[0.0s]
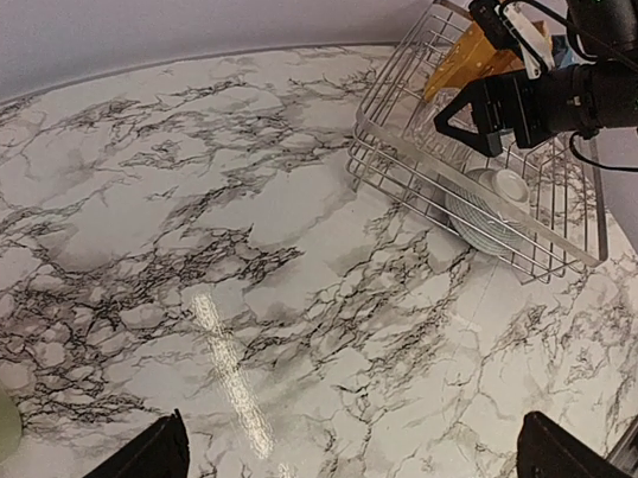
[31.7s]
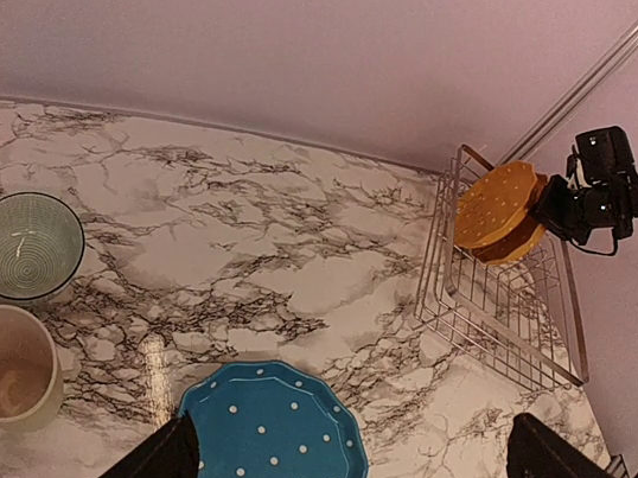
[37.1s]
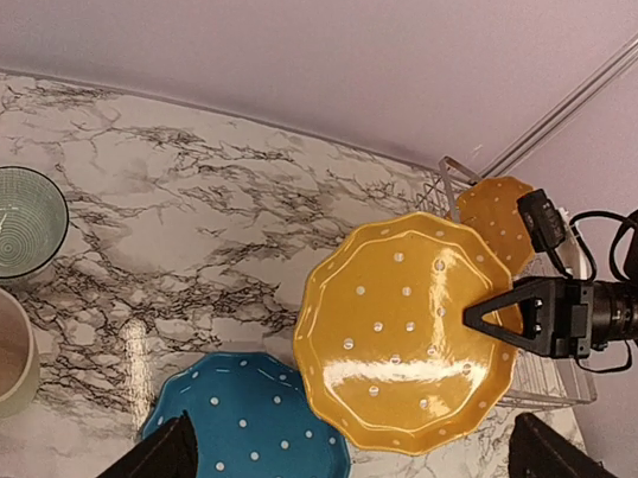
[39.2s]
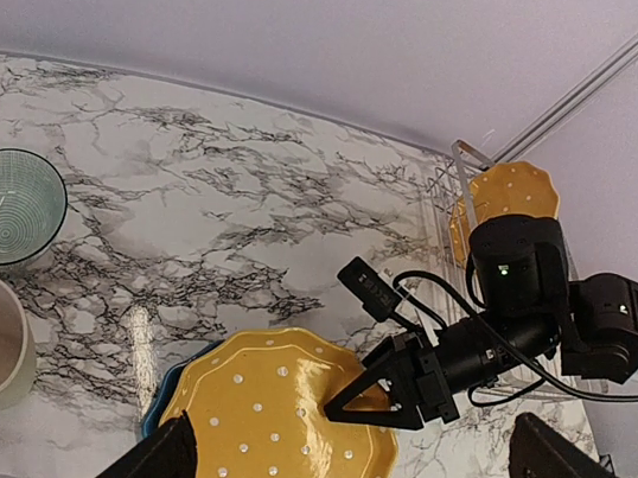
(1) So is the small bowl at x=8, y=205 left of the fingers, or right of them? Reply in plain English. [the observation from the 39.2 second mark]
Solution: Left, I think.
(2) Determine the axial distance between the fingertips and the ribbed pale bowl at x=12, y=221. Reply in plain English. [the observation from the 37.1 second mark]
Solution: That'd be 20.4cm.
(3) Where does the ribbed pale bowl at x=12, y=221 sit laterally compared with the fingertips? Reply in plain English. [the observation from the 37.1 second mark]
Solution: About 32.1cm to the left, I think.
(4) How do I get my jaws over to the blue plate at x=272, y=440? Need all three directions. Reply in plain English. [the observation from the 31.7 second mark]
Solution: 7.3cm to the left, 23.1cm down and 16.5cm forward.
